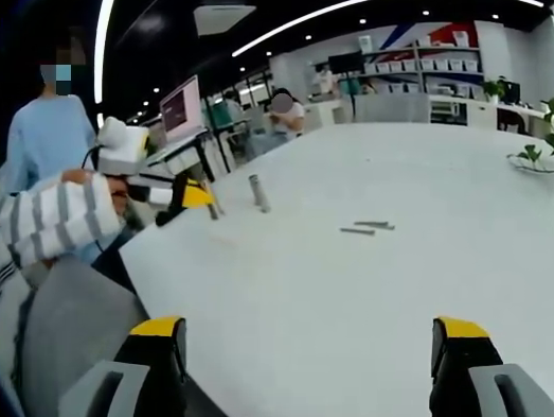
point (307,68) distance from viewpoint: 16.0 feet
point (446,160) camera range: 1.4 feet
far object point (404,201) vs point (370,45): point (370,45)
point (338,262) camera distance: 0.9 feet
